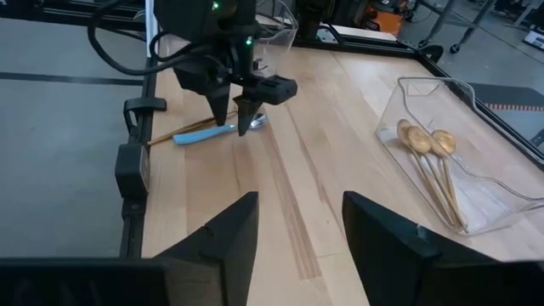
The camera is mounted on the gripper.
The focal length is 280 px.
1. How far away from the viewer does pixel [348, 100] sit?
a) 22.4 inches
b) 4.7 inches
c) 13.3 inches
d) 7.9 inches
a
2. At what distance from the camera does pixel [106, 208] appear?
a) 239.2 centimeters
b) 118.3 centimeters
b
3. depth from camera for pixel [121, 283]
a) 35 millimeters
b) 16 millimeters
a
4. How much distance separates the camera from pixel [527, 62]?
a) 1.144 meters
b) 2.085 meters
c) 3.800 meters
c
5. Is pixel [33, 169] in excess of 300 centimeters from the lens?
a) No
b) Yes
a
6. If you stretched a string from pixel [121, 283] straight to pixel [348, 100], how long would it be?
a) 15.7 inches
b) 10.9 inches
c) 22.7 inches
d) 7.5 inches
c
